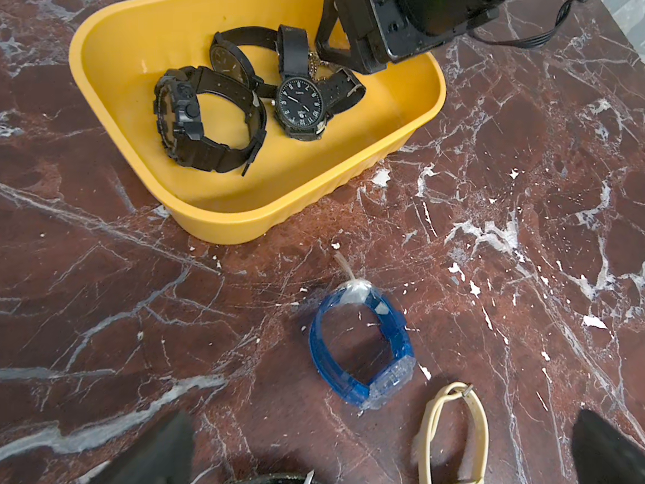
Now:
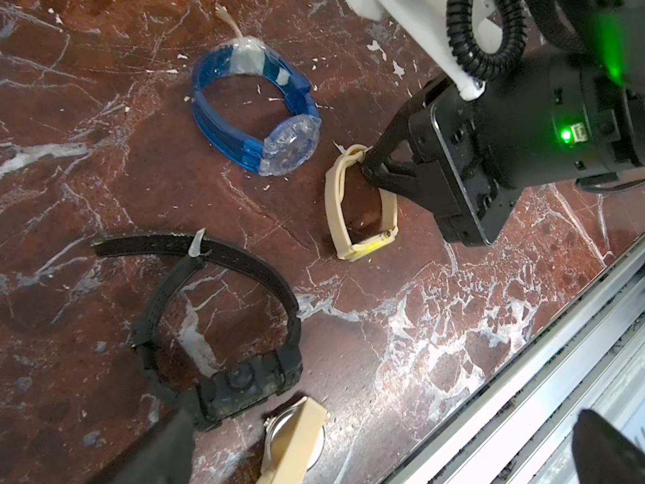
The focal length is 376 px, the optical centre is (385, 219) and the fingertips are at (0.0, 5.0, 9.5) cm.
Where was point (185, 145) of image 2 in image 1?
[299, 372]
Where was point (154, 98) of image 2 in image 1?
[279, 329]
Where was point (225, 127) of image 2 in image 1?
[331, 356]
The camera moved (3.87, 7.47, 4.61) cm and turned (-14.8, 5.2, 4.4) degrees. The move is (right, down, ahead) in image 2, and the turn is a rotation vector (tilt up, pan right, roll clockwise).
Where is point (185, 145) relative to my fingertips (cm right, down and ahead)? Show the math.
In image 1: (299, 372)
Lens distortion: small, but non-square pixels can throw off triangulation
Depth by eye ≈ 21.6 cm
Right of the camera ≈ -11.5 cm
Down from the camera ≈ -4.0 cm
Offset = (right, down, depth) - fingertips = (-11.5, -4.0, 21.6) - (0.0, 5.0, 9.5) = (-11.5, -9.0, 12.1) cm
Between the fingers? no
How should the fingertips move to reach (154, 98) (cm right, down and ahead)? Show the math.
In image 1: (279, 329)
Lens distortion: small, but non-square pixels can throw off triangulation
Depth by eye ≈ 21.4 cm
Right of the camera ≈ -13.2 cm
Down from the camera ≈ -6.5 cm
Offset = (right, down, depth) - fingertips = (-13.2, -6.5, 21.4) - (0.0, 5.0, 9.5) = (-13.2, -11.5, 11.9) cm
Between the fingers? no
